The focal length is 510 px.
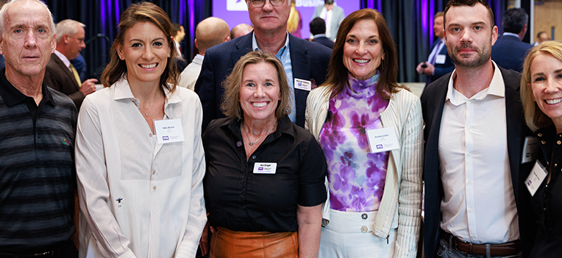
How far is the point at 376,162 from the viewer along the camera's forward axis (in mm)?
2221

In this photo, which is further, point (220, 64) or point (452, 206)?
point (220, 64)

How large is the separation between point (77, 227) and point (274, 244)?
2.90ft

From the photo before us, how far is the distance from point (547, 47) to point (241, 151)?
130cm

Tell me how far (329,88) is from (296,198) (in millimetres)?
546

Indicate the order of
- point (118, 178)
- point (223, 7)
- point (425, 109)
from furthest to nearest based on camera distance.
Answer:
1. point (223, 7)
2. point (425, 109)
3. point (118, 178)

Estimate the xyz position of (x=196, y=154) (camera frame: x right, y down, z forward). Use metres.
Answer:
(-0.36, 0.11, 2.17)

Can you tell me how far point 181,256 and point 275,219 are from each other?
404mm

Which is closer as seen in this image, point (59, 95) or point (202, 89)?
point (59, 95)

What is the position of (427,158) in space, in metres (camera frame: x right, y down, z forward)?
(0.63, 0.13, 2.19)

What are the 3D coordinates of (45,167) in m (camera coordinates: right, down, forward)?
(-0.90, 0.15, 2.00)

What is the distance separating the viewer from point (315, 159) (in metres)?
2.15

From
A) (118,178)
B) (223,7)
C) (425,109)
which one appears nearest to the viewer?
(118,178)

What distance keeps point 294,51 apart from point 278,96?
0.55 m

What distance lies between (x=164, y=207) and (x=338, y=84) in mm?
950

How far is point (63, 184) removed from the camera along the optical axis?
2.06m

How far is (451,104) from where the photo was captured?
2.20 m

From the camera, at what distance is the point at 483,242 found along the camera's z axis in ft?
6.87

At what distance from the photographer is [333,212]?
2.23 metres

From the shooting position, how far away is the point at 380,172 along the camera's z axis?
2.23 meters

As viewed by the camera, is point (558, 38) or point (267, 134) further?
point (558, 38)

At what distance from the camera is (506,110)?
210 cm

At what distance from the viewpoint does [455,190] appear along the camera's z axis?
2.14m
